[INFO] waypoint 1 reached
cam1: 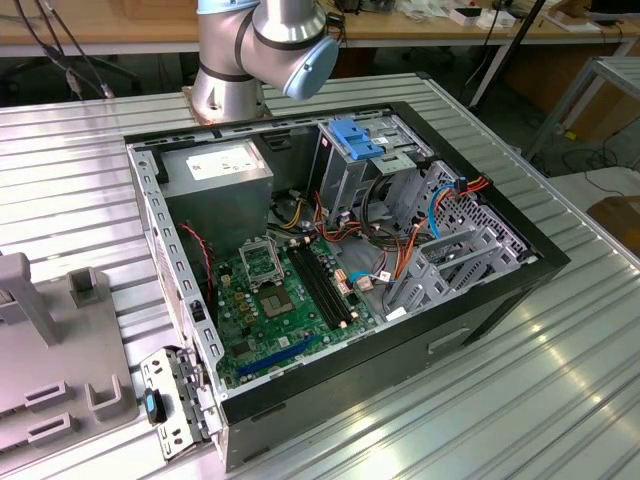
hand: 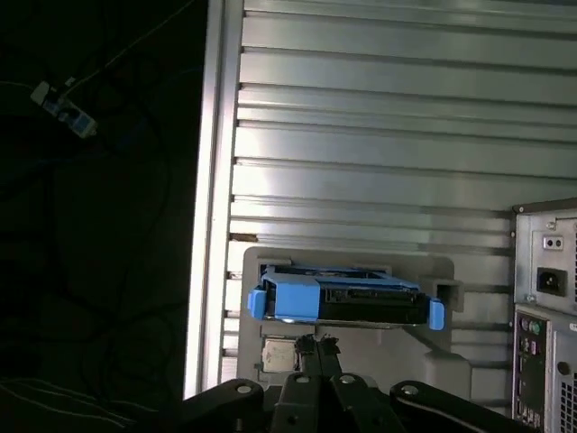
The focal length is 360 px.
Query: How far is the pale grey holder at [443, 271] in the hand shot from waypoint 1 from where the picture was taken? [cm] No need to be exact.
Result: 37 cm
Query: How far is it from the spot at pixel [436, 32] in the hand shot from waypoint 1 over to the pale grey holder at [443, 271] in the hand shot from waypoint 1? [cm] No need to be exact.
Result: 26 cm
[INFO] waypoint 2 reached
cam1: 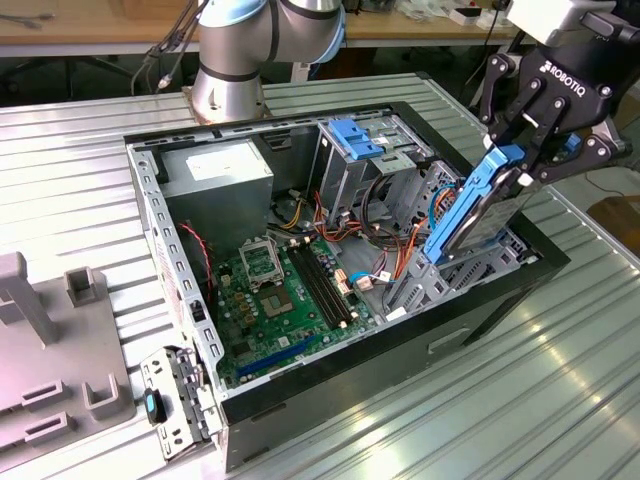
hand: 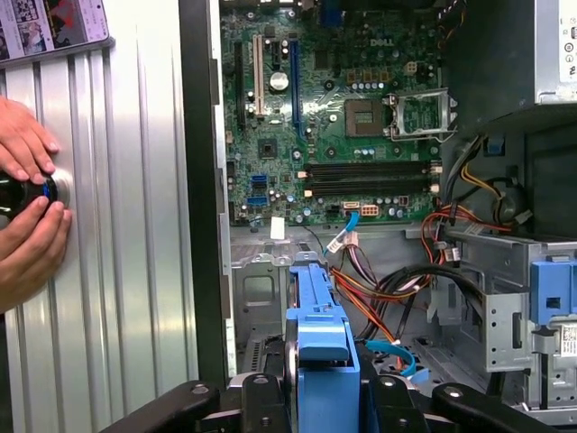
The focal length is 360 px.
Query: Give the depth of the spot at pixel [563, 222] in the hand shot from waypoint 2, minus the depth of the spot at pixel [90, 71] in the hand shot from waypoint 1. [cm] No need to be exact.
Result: -82 cm
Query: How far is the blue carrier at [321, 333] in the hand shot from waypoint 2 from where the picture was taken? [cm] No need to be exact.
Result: 13 cm
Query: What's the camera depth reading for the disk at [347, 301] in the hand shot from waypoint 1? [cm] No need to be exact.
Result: 22 cm
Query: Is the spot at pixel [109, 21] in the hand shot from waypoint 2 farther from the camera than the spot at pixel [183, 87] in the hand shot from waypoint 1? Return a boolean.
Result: false
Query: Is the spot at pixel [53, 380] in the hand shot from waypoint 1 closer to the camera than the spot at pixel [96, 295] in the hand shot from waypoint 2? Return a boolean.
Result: false
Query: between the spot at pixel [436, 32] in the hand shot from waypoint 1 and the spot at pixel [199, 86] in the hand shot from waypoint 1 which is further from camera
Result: the spot at pixel [199, 86] in the hand shot from waypoint 1
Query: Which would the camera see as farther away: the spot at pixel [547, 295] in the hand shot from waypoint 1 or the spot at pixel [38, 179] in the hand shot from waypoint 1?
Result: the spot at pixel [38, 179] in the hand shot from waypoint 1
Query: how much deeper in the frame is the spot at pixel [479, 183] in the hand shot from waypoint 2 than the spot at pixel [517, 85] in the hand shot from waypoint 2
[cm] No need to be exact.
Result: 8 cm
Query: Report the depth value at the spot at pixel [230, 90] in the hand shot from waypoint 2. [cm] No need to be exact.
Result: 40 cm
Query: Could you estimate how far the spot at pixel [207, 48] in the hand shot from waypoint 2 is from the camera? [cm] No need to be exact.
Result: 24 cm
